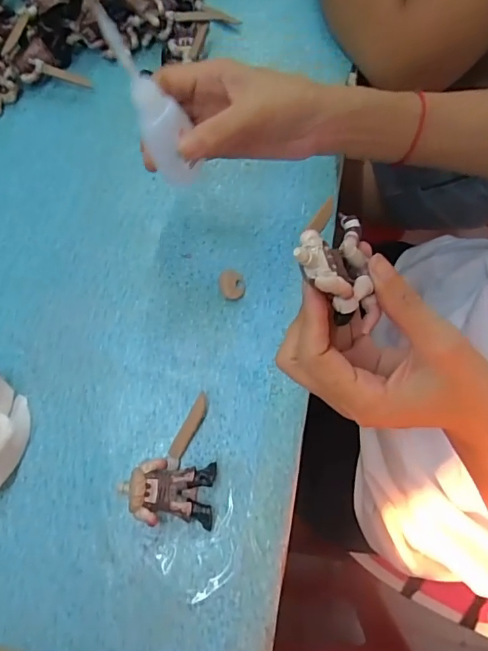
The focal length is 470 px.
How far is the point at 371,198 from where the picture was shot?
0.662 meters

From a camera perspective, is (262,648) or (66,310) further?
(66,310)

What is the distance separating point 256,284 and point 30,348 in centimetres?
17.1

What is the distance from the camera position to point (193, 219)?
14.82 inches

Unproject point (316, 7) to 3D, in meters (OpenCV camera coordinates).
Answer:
(0.074, -0.322, 0.452)

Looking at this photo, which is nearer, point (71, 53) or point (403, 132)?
point (403, 132)

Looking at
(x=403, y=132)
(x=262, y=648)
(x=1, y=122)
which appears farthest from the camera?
(x=1, y=122)

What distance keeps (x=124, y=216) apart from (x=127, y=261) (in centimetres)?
4.2

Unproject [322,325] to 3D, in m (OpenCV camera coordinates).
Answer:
(0.038, 0.000, 0.230)

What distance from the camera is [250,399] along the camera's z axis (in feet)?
1.084

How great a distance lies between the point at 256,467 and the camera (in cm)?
31.6

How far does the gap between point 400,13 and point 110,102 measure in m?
0.260

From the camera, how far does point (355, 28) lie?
40.6 cm

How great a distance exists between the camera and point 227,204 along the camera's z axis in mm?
382

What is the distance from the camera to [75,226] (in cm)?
37.1

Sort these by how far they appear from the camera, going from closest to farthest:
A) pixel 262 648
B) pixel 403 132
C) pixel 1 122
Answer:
pixel 262 648
pixel 403 132
pixel 1 122

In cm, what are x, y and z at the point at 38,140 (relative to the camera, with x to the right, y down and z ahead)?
(-18.0, -16.2, 39.5)

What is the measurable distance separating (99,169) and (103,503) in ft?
0.857

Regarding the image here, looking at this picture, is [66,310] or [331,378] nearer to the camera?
[331,378]

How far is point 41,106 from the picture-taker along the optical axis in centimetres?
40.4

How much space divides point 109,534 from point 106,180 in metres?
0.266

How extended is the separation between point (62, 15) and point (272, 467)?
1.366 feet

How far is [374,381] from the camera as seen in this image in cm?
22.7
